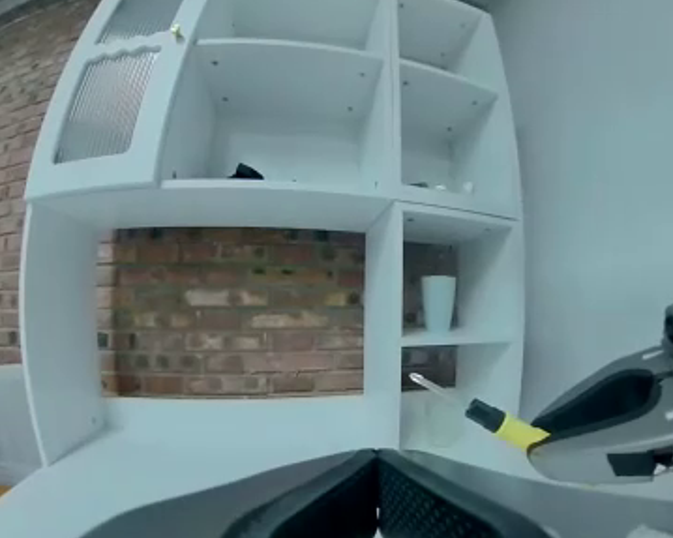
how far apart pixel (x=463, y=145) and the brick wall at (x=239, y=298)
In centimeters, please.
76.2
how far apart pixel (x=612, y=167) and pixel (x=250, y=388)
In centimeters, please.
121.1
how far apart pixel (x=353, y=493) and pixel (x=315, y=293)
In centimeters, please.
72.1
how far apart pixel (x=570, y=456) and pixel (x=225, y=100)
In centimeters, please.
91.3
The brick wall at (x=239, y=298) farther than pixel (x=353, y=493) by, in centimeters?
68.8
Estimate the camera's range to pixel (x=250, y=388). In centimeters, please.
73.8
